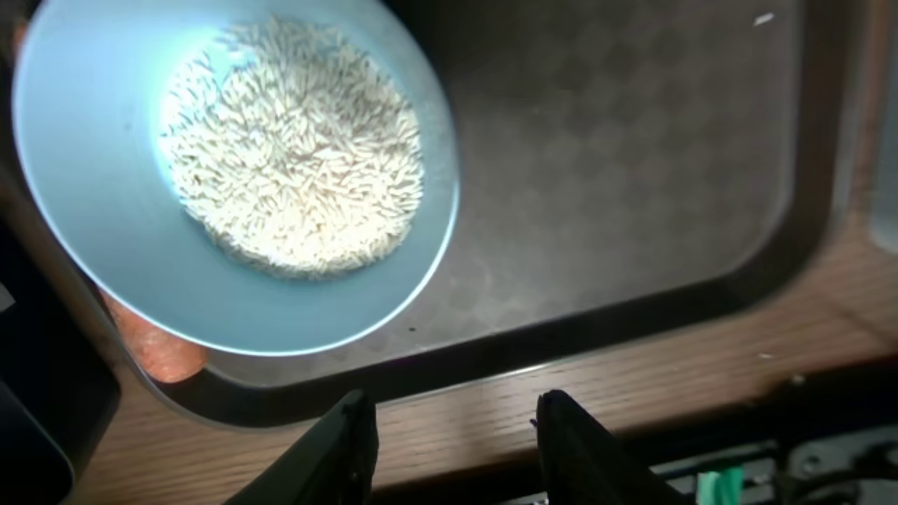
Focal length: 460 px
(1) In this wrist-cam shot, is the light-blue cup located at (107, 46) on the left or the right side of the fingers?
Solution: To reach the light-blue cup, the hand has to go left.
(2) Estimate how much forward motion is left before the fingertips draw even with the light-blue cup. Roughly is fine.
Solution: Projected onto the approach axis, the distance from the fingertips to the light-blue cup comes to 0.07 m.
(3) Seen from my wrist camera, is the light-blue cup above or below my line, and how far? Roughly is fine.
Solution: Relative to where the jaws point in the wrist view, the light-blue cup is 0.07 m up.
